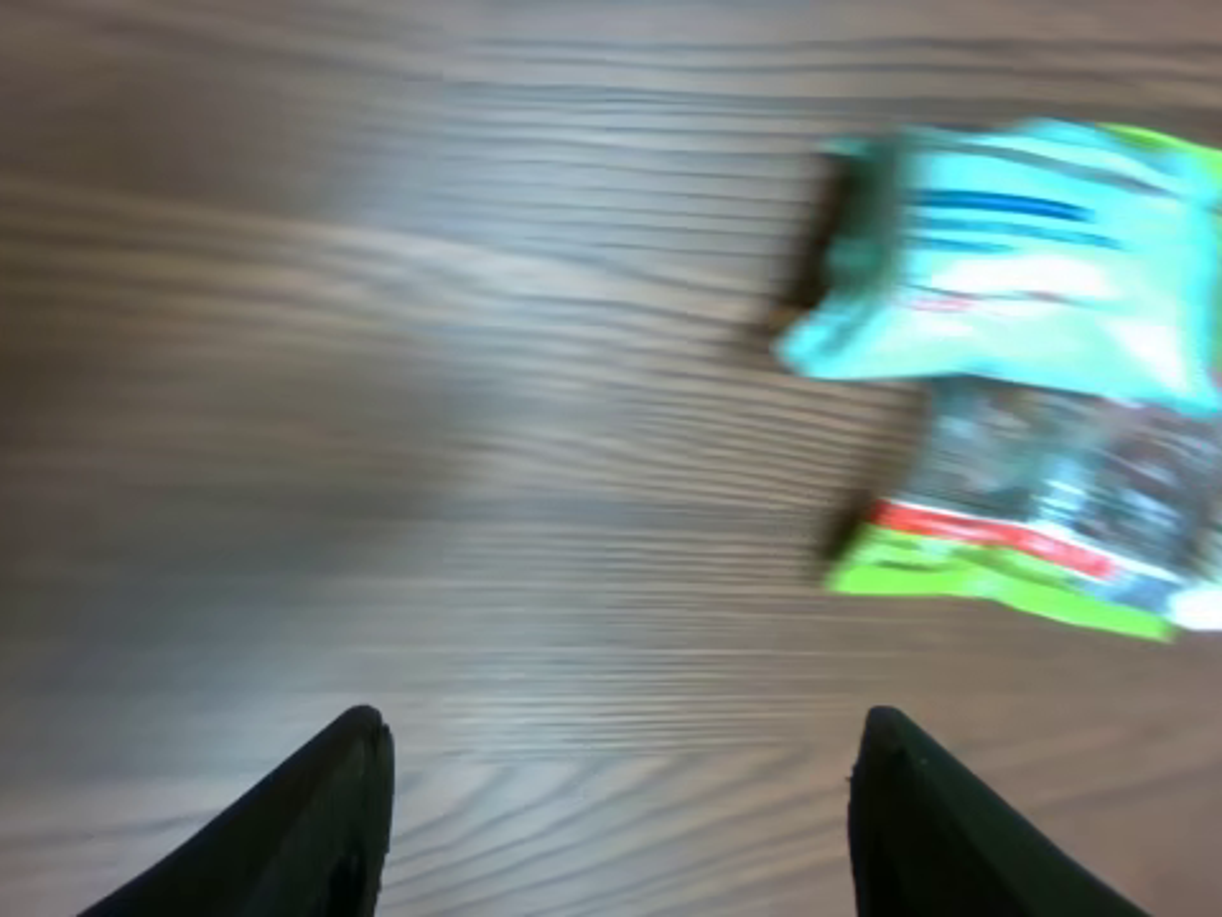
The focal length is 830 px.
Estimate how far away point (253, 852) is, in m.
0.063
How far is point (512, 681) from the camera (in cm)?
26.4
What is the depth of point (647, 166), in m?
0.236
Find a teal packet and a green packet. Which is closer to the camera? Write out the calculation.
Teal packet: at (1022, 258), depth ≈ 21.7 cm
Green packet: at (1045, 518), depth ≈ 27.5 cm
Comparison: 21.7 < 27.5
Closer to the camera: teal packet
